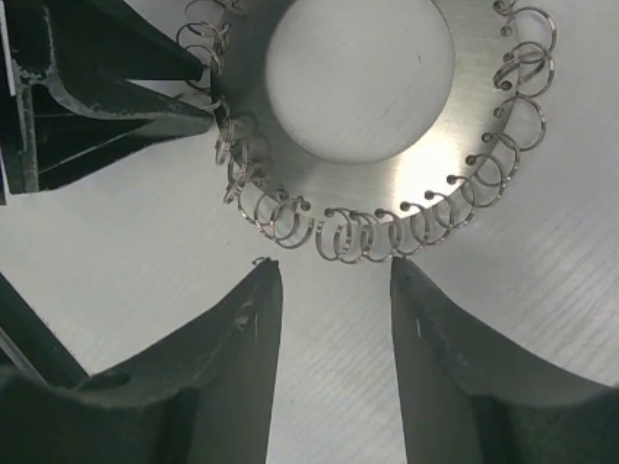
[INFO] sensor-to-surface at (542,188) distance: 229 mm
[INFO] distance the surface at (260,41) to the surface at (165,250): 110 mm
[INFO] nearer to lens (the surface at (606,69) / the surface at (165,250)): the surface at (606,69)
